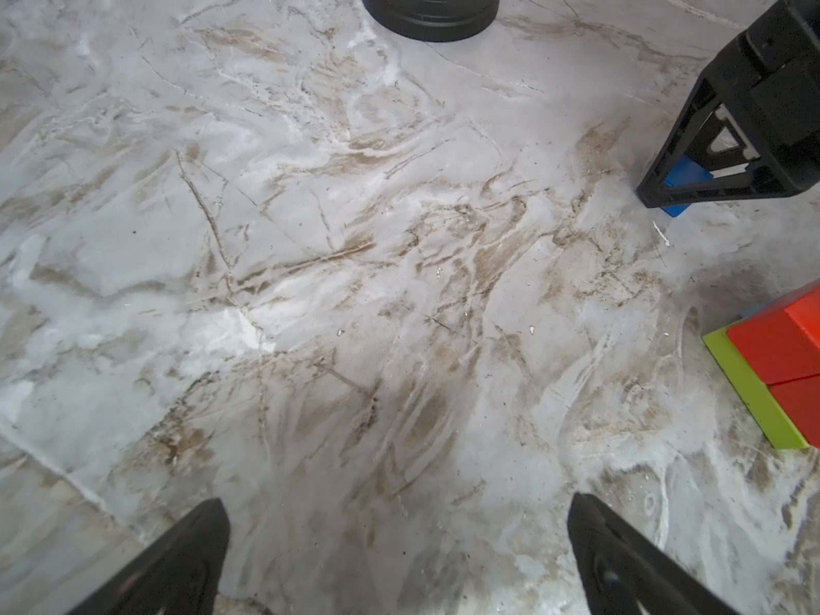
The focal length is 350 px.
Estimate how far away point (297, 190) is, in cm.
21.4
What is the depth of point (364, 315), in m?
0.187
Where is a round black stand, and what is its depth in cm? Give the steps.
Location: (422, 20)
Edge pixels: (376, 21), (492, 21)
Size in the image = 492 - 376 = 116 px
Physical size ≈ 9.3 cm
Distance from the camera = focal length × physical size / size in the image = 350 × 9.3 / 116 = 28.1 cm
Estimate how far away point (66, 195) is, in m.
0.203
